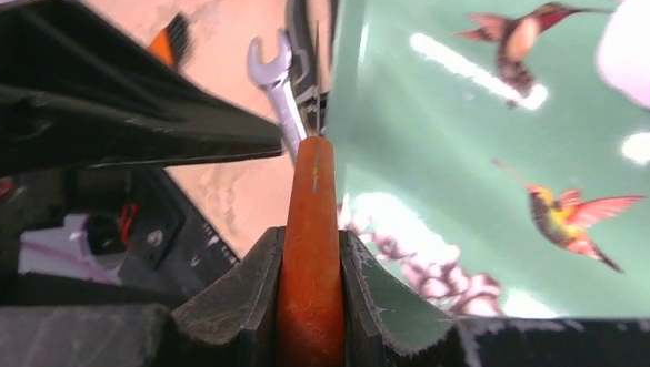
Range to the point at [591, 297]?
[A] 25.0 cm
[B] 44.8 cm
[A] 25.0 cm
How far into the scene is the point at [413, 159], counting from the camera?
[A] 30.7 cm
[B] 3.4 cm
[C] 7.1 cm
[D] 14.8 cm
[A] 30.7 cm
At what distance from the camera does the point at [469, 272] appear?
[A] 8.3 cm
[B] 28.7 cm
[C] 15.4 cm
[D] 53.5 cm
[B] 28.7 cm
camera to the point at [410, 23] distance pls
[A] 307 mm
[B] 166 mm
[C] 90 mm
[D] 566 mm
[A] 307 mm
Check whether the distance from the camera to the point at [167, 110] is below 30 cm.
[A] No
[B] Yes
[B] Yes
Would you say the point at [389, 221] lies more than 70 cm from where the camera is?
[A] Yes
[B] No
[B] No
